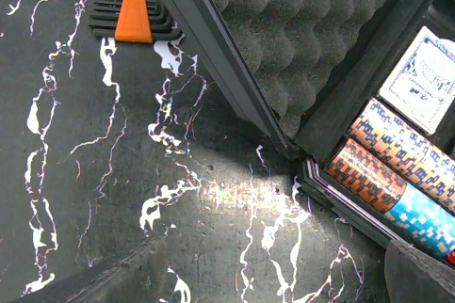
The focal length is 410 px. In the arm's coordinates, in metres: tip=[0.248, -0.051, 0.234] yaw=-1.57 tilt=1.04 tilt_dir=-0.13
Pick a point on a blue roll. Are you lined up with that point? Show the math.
Blue roll: at (432, 227)
Where the gripper would land if lowered straight down: (223, 255)
Error right in the image ~ 0.177 m
Error up in the image ~ 0.025 m
Image right, in the arm's axes = (cos(yaw), sin(yaw)) = (cos(-1.57), sin(-1.57)) = (0.001, -1.000)
Image up, in the arm's axes = (-sin(yaw), cos(yaw)) = (1.000, 0.001)
Move = error right * image right + error up * image up = 0.177 * (0.001, -1.000) + 0.025 * (1.000, 0.001) = (0.025, -0.177) m
Goal = tip + move = (0.248, -0.051) + (0.025, -0.177) = (0.273, -0.228) m
Length of the move = sqrt(0.025**2 + (-0.177)**2) = 0.179 m
Lined up (within 0.02 m)? 0.179 >= 0.02, so no
